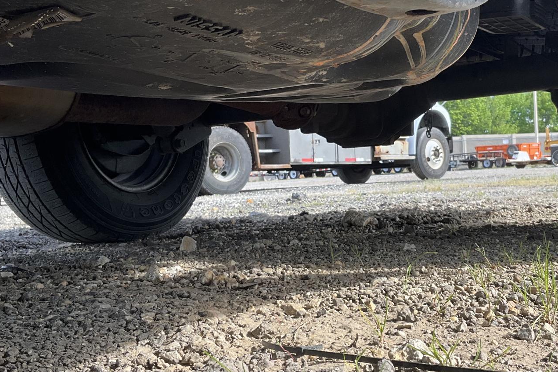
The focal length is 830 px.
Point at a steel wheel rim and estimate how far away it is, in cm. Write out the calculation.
Position in the image: (138, 160)
Edges: (83, 148), (169, 174)
Span in pixels = sqrt((169 - 83)**2 + (174 - 148)**2) = 90 px
Actual span ~ 16.9 cm
Distance from the camera = focal length * actual span / span in pixels = 830 * 16.9 / 90 = 155.9 cm
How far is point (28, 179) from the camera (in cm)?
141.4
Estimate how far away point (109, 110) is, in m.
1.266
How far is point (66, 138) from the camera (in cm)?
140.9
